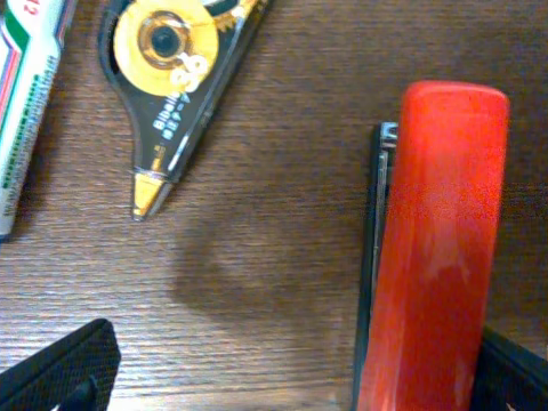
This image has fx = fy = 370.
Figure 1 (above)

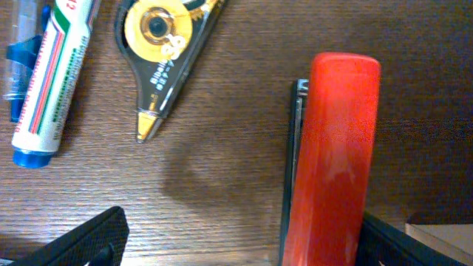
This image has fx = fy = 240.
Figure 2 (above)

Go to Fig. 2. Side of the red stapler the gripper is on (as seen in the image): left
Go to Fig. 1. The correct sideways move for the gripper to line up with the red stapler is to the right.
